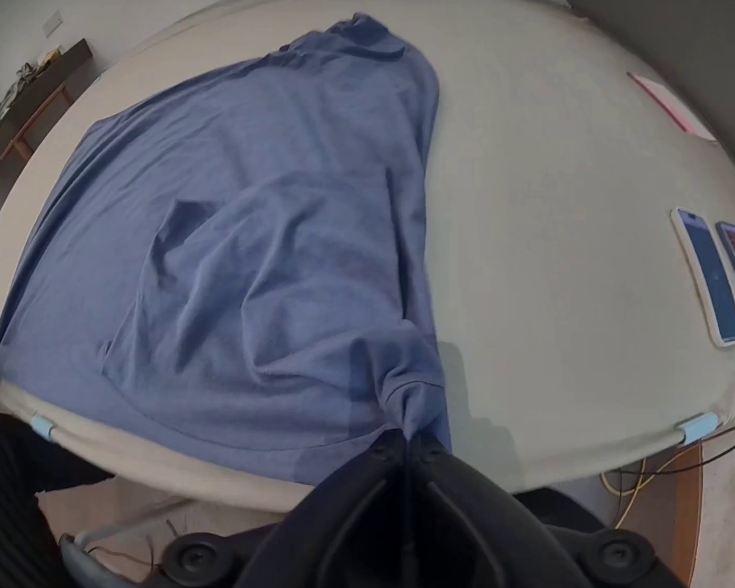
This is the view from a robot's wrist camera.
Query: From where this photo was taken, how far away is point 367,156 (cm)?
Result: 22.1 centimeters
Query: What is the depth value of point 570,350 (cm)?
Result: 15.9 centimeters
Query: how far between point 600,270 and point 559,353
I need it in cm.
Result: 8.1 centimeters
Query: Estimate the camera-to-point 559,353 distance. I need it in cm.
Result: 15.9 centimeters
